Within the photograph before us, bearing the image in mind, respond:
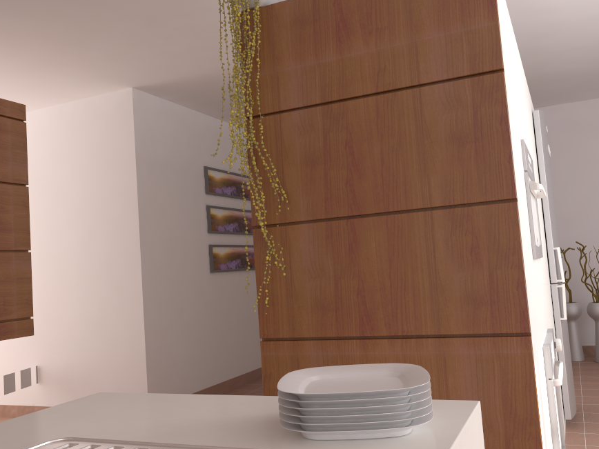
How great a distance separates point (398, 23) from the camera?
2010mm

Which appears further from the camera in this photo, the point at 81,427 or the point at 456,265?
the point at 456,265

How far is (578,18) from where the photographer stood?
392 cm

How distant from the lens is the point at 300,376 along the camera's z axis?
3.30ft

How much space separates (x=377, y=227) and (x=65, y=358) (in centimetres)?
361

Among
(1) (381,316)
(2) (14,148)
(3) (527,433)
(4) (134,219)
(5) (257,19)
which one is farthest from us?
(4) (134,219)

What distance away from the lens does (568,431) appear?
11.7ft

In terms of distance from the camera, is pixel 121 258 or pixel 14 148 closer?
pixel 14 148

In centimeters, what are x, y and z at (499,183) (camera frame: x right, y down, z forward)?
(61, -13, 187)

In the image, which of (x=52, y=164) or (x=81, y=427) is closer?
(x=81, y=427)

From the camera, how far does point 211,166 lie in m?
5.55

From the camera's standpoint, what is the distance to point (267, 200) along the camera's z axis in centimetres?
218

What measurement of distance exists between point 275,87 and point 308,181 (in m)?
0.37

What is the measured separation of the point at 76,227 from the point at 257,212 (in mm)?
3030

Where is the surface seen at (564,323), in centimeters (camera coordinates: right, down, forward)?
(160, 59, 371)

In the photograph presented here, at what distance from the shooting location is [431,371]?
6.32 ft

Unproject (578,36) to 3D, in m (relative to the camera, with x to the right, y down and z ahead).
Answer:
(1.92, -1.30, 4.24)

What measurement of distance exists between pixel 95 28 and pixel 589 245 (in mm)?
4927

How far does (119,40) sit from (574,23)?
2.89 m

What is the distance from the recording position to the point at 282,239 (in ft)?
7.06

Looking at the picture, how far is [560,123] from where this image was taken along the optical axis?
243 inches

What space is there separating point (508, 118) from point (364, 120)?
0.46 meters

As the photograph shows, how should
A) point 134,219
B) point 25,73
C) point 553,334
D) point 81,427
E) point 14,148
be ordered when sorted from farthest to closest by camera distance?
point 134,219
point 25,73
point 14,148
point 553,334
point 81,427
